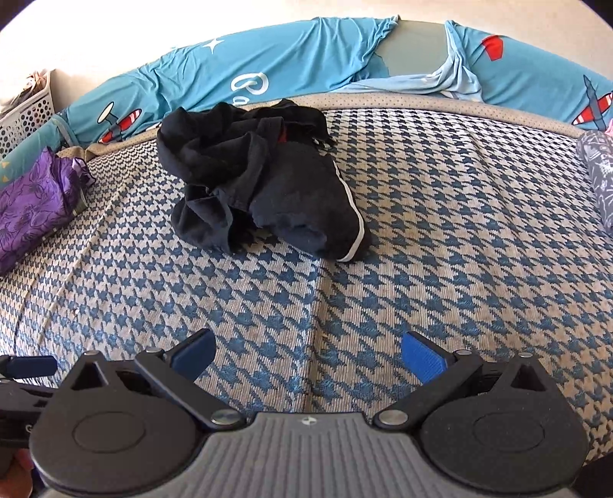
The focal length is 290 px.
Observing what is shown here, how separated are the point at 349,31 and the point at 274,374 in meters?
0.533

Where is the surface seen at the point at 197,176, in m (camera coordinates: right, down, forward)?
(-0.096, -0.078, 0.228)

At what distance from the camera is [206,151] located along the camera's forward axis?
24.7cm

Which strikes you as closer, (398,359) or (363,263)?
(398,359)

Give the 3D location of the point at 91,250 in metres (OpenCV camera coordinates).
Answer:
(-0.282, -0.020, 0.294)

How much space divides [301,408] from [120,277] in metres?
0.233

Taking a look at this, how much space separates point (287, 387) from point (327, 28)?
0.544 meters

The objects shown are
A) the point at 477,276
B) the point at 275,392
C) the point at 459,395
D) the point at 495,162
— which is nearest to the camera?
the point at 459,395

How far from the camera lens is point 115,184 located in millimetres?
408

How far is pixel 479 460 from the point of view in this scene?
0.121ft

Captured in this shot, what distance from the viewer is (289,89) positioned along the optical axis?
454mm

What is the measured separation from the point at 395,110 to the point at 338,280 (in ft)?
1.147

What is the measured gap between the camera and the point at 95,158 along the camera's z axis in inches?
21.33

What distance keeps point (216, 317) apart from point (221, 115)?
0.212 meters

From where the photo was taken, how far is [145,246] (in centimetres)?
28.7

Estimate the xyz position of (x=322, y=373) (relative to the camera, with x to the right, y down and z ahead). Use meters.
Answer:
(0.009, 0.068, 0.173)

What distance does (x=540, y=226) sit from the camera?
0.742 ft

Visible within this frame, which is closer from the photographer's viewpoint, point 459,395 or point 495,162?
point 459,395

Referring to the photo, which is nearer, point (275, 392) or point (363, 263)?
point (275, 392)

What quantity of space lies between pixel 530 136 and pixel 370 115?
0.286 meters

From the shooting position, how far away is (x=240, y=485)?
0.037 m

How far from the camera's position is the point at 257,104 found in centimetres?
46.3

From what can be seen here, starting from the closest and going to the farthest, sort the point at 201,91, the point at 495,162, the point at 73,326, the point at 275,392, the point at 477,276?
the point at 275,392, the point at 477,276, the point at 73,326, the point at 495,162, the point at 201,91
